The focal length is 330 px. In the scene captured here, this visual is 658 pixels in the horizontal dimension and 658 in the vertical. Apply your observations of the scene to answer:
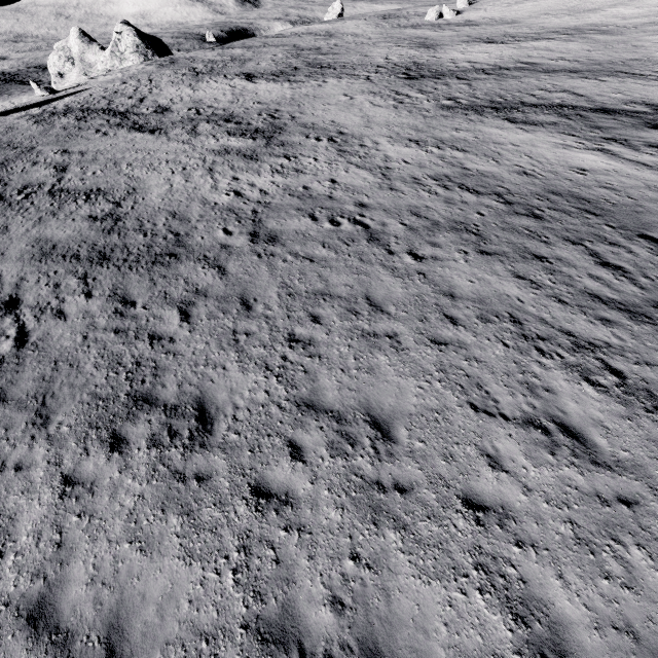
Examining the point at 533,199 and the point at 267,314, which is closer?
the point at 267,314

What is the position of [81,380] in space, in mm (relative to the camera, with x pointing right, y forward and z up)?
(-6606, 8789, -1387)

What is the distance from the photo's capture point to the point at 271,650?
4984 millimetres

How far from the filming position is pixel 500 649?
487cm

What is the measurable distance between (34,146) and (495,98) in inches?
1403

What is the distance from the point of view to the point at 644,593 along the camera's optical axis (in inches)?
205

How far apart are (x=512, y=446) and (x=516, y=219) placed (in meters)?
10.2

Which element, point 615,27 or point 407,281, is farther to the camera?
point 615,27

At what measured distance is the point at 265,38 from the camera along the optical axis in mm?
68500

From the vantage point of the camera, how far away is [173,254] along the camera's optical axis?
42.5 feet

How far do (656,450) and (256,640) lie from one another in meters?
8.34

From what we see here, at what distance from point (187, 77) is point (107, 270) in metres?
42.9

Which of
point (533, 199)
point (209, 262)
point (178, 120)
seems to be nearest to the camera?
point (209, 262)

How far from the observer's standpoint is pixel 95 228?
1478 centimetres

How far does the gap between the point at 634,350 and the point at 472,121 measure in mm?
20876

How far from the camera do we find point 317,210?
14914 mm

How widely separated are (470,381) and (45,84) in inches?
4449

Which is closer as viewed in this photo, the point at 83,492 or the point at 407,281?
the point at 83,492

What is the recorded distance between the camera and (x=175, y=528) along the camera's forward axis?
6.21 metres

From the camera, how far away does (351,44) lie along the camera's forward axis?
5625 centimetres

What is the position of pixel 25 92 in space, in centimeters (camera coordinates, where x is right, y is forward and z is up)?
(-5945, 6438, 4637)

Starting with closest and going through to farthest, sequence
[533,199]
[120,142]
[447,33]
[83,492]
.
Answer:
1. [83,492]
2. [533,199]
3. [120,142]
4. [447,33]

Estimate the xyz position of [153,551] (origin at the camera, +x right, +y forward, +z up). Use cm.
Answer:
(-318, 597, -404)
